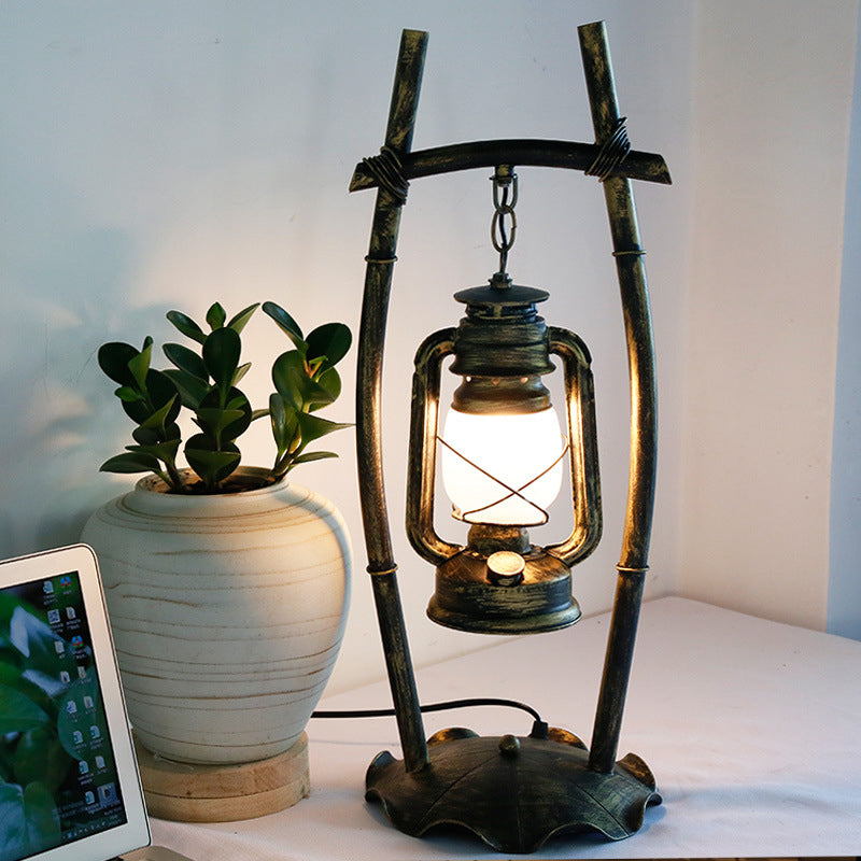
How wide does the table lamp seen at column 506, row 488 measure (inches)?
7.6
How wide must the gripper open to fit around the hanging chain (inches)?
0.6
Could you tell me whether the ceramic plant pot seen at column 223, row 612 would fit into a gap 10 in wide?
yes
